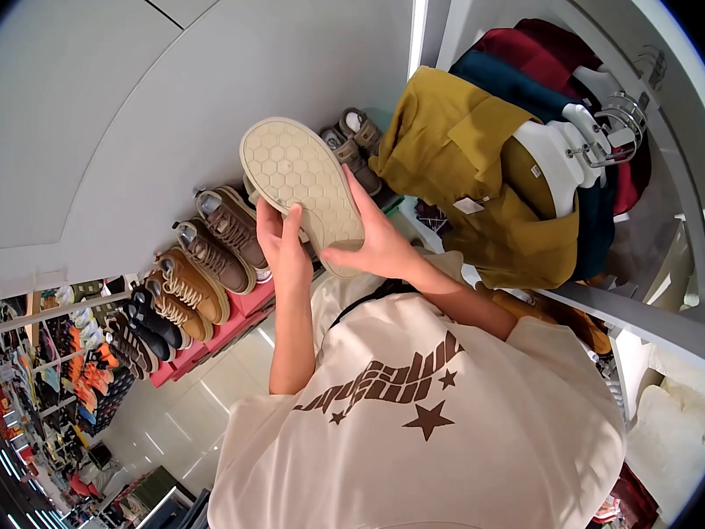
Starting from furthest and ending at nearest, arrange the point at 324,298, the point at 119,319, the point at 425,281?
the point at 119,319
the point at 324,298
the point at 425,281

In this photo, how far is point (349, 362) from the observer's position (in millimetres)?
352

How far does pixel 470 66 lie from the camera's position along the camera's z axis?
0.972 ft

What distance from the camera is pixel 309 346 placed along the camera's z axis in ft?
1.429

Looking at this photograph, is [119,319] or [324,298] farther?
[119,319]

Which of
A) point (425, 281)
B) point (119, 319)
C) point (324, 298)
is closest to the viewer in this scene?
point (425, 281)

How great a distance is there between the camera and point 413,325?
349mm

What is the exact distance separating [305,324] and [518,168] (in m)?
0.405

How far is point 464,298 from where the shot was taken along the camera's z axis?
383mm

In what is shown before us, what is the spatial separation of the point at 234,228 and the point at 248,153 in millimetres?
328

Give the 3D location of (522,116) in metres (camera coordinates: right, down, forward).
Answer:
(0.197, -0.170, 0.233)

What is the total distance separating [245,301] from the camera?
714 millimetres

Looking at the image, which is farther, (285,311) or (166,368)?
(166,368)

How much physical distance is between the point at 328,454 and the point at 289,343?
0.697ft

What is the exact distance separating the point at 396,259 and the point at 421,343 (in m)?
0.119

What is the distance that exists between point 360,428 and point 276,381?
249mm

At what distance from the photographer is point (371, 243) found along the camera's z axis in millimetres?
373

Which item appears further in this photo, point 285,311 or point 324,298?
point 324,298

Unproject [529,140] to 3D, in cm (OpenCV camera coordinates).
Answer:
(20.5, -14.2, 24.1)

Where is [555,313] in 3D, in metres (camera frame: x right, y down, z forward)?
(0.759, 0.179, 0.797)

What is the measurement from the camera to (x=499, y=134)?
0.891 ft

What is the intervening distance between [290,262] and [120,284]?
2.852 ft

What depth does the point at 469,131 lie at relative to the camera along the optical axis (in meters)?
0.314
